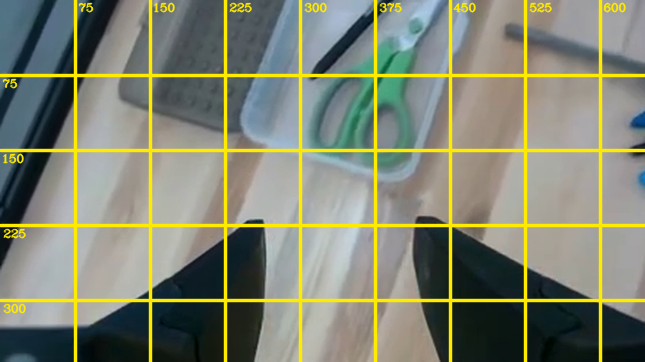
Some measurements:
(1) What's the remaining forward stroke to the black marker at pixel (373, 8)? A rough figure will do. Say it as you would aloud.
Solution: eleven inches
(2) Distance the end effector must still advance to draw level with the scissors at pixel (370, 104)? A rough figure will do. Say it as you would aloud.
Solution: nine inches
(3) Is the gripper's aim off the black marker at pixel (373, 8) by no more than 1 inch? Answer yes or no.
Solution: no
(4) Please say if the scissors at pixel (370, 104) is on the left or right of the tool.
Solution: right
